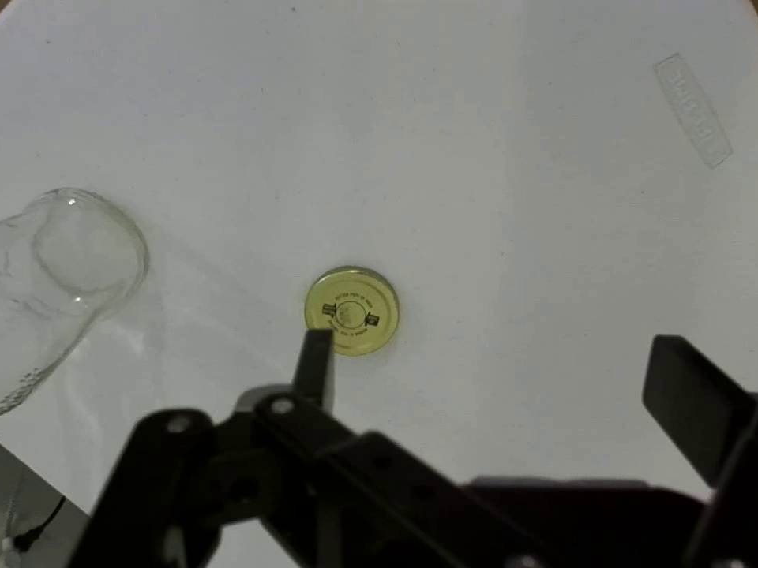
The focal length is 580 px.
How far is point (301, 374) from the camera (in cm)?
13.0
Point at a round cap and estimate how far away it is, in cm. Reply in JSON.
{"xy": [351, 304], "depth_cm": 40.2}
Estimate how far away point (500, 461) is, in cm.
46.1
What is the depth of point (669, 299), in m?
0.400
